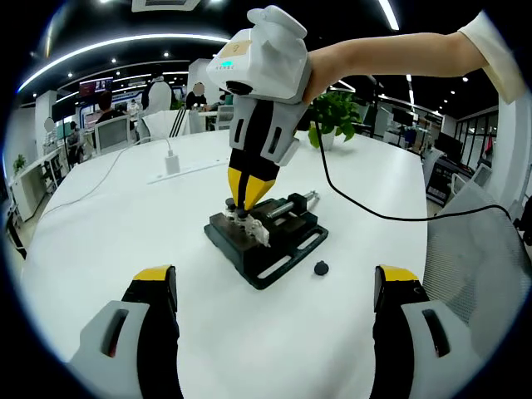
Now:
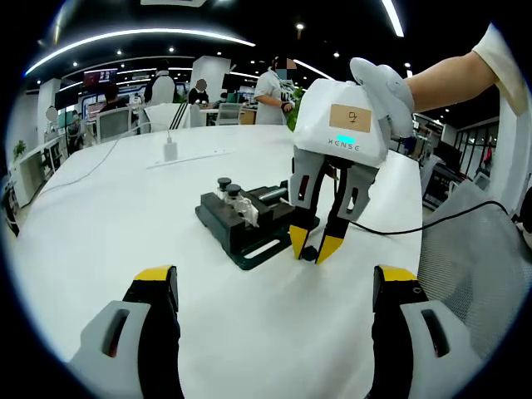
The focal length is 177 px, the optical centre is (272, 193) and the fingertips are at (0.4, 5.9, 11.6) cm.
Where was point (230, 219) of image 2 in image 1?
[242, 243]
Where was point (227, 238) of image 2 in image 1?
[240, 260]
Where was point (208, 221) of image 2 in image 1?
[219, 242]
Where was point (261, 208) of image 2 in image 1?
[271, 227]
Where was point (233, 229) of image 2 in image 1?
[246, 252]
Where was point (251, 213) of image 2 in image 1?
[262, 234]
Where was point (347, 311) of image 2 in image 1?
[351, 318]
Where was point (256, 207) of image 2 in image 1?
[266, 227]
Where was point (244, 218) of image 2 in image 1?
[256, 238]
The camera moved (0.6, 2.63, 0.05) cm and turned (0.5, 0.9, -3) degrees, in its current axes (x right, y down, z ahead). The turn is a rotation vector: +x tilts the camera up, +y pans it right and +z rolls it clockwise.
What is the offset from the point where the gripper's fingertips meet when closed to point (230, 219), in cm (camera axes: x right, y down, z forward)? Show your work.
Match in image 1: (242, 243)
Lens distortion: small
Without the rotation = (242, 243) rotated by (-0.5, -0.9, 3) degrees = (236, 243)
Parallax in y = 243 − 219 = 24 px
Pixels from centre = 243 − 193 = 50 px
Depth = (focal length × move down − pixels from centre × move ahead) ÷ parallax = (177 × 2.63 − 50 × 0.05) ÷ 24 = (465.51 − 2.5) ÷ 24 = 463.01 ÷ 24 = 19.3 cm
Right of the camera = (x − centre x) × depth ÷ focal length = (230 − 272) × 19.3 ÷ 177 = -4.6 cm
Down from the camera = (y − centre y) × depth ÷ focal length = (219 − 193) × 19.3 ÷ 177 = 2.8 cm
From the fingertips = (right, down, depth) − fingertips = (-4.6, 2.8, 19.3) − (0.4, 5.9, 11.6) = (-5.0, -3.1, 7.7) cm
Would closing now pinch that exact spot? no
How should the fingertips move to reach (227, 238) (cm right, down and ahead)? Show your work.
Match in image 1: (240, 260)
Lens distortion: too large to triangulate
Depth by eye ≈ 18.5 cm
Right of the camera ≈ -4.9 cm
Down from the camera ≈ 4.9 cm
From the fingertips = (right, down, depth) − fingertips = (-4.9, 4.9, 18.5) − (0.4, 5.9, 11.6) = (-5.3, -1.0, 6.9) cm
Would closing now pinch that exact spot? no
